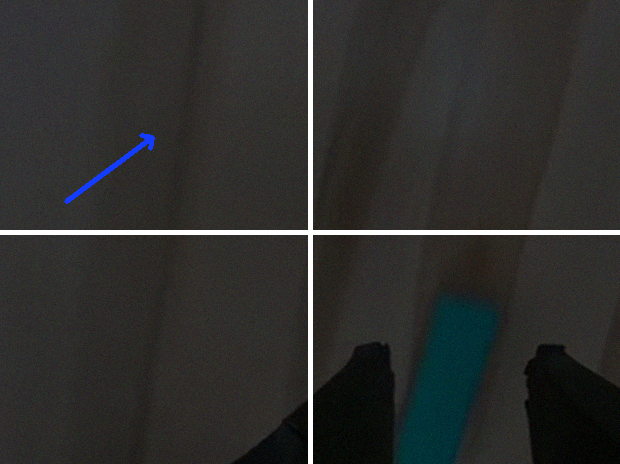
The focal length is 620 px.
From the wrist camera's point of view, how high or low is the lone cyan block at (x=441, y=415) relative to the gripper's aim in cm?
Down by 8.9 cm
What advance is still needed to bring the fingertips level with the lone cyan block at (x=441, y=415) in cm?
About 12.0 cm
